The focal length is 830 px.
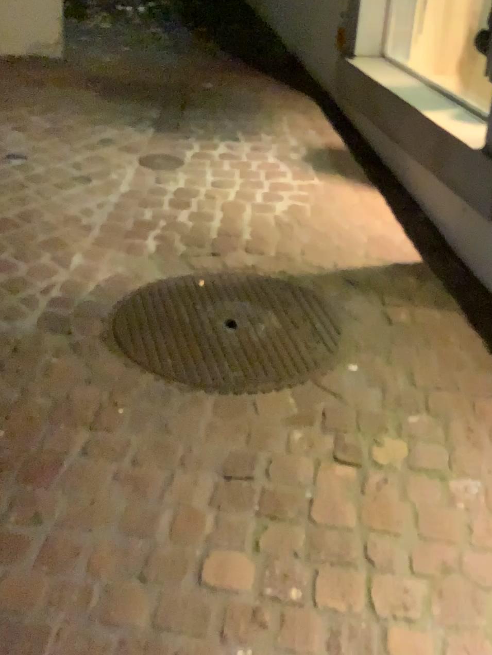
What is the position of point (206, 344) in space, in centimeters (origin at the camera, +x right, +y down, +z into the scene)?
(-11, 5, 234)

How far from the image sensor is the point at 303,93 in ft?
15.2

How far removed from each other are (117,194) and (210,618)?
6.69 feet

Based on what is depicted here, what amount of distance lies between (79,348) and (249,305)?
545 mm

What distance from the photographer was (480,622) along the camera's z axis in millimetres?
1511

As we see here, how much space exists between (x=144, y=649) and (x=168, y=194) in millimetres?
2103

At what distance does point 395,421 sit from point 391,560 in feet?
1.54

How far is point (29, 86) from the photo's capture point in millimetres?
4205

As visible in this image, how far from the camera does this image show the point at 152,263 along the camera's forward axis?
9.04ft

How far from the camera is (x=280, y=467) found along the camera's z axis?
188 cm

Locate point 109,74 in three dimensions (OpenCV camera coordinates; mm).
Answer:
(-736, -1372, 4590)

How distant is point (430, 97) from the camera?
330 centimetres

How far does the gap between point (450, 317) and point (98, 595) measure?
142cm

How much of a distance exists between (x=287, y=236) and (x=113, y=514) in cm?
150

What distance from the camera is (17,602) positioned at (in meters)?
1.52

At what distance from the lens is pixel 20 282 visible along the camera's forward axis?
2.58 m

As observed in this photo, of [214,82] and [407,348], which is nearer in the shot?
[407,348]

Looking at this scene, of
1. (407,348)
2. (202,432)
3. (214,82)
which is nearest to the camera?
(202,432)

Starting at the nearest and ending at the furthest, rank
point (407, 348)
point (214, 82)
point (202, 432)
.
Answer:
point (202, 432) < point (407, 348) < point (214, 82)

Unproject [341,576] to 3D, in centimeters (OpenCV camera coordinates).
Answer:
(19, 49, 160)

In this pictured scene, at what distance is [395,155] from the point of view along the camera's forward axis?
133 inches

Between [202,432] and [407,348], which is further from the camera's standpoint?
[407,348]
